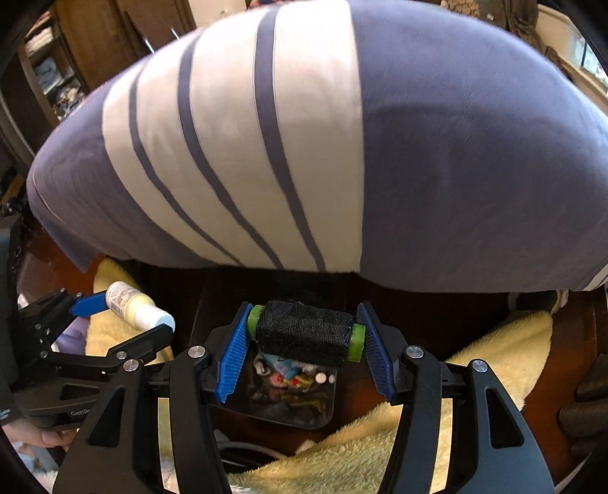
**Could you check which is nearer to the camera, the spot at (322, 102) or the bottle @ (133, 308)?**
the spot at (322, 102)

**Which of the spot at (227, 74) and the spot at (163, 278) is at the greater distance from the camera?**
I think the spot at (163, 278).

**Tell me the distance between the spot at (169, 232) and the bottle @ (133, 308).**
Somewhere around 0.108m.

